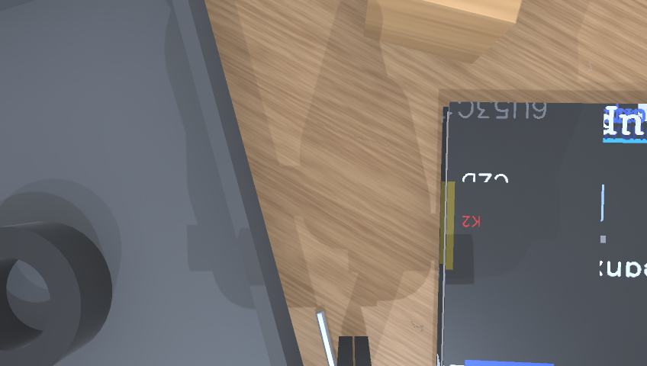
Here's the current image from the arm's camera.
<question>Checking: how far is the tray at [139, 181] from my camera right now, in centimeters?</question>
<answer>16.1 centimeters</answer>
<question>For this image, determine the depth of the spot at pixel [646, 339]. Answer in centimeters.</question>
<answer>14.3 centimeters</answer>
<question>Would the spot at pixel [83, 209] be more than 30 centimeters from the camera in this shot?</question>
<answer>nope</answer>
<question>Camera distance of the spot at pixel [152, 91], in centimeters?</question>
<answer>16.0 centimeters</answer>
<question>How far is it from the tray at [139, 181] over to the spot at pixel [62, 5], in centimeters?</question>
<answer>7.4 centimeters</answer>
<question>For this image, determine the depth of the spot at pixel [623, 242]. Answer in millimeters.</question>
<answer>143 millimeters</answer>
